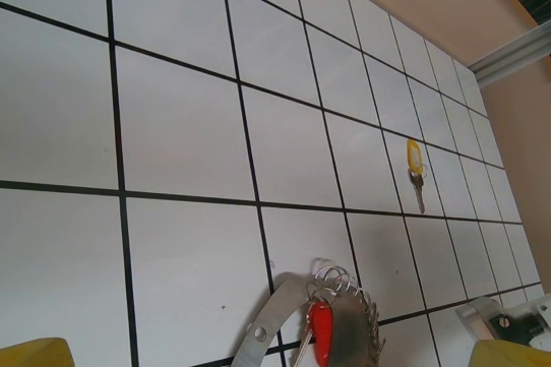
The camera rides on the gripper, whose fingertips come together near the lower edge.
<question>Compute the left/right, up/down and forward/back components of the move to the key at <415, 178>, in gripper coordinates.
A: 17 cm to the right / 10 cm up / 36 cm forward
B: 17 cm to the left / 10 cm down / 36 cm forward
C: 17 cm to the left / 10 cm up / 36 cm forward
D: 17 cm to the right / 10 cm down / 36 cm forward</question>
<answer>D</answer>
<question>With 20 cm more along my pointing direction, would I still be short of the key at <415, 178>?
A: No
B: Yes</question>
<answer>B</answer>
